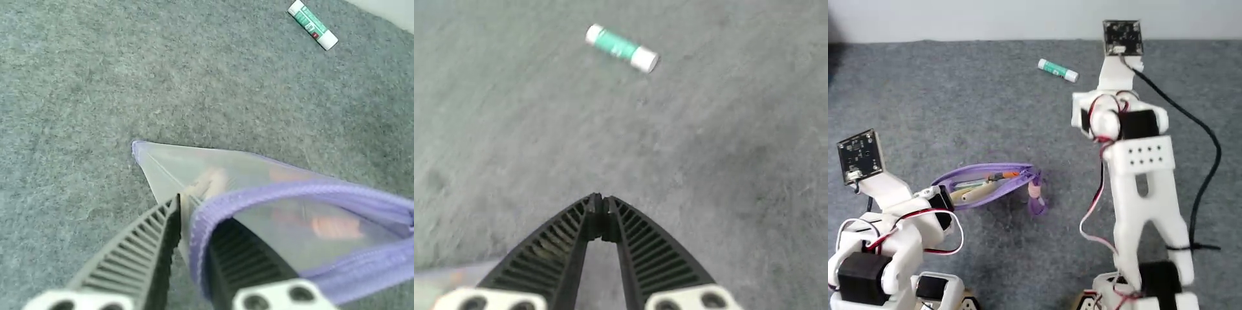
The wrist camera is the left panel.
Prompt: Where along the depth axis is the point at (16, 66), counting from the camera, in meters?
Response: ~0.24 m

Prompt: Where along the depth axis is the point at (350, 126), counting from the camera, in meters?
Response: ~0.35 m

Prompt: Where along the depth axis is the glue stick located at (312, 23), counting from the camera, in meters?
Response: ~0.35 m

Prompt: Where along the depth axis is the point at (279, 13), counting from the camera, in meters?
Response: ~0.34 m

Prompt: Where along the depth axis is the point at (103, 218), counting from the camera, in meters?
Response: ~0.24 m

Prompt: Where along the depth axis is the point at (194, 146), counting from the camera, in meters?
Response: ~0.28 m

